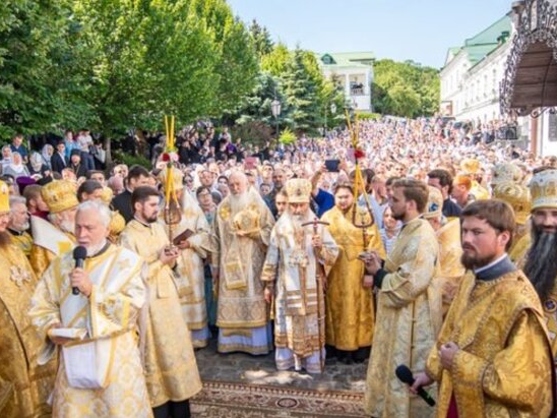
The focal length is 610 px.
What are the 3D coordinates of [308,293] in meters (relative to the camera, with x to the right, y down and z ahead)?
(0.31, 0.89, 6.40)

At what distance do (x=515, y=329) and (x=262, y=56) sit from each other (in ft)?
184

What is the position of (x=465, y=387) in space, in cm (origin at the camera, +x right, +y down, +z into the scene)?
(89, 85, 293)

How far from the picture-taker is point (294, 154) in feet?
94.0

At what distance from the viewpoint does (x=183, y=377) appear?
5129 mm

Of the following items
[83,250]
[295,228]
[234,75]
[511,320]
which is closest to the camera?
[511,320]

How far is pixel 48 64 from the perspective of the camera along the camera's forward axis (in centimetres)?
1282

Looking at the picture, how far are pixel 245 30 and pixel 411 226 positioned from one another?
3484cm

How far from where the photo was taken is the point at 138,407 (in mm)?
3809

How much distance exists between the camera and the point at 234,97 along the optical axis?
31.8 metres

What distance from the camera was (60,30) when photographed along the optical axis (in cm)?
1220

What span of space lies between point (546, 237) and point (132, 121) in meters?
18.2

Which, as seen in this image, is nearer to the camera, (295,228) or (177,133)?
(295,228)

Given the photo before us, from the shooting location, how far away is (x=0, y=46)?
38.6 feet

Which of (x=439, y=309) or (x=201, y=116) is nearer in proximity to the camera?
(x=439, y=309)

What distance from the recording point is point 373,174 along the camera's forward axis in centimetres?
858

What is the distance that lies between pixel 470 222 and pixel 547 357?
0.71 m

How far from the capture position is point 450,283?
4.82m

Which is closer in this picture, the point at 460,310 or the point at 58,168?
the point at 460,310

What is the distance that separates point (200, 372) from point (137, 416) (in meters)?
2.86

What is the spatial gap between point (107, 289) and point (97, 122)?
16.1 meters

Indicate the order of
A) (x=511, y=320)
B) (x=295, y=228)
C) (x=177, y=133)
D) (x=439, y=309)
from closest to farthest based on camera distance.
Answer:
(x=511, y=320)
(x=439, y=309)
(x=295, y=228)
(x=177, y=133)

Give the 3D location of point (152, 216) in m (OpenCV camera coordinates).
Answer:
(-1.08, 0.06, 5.21)
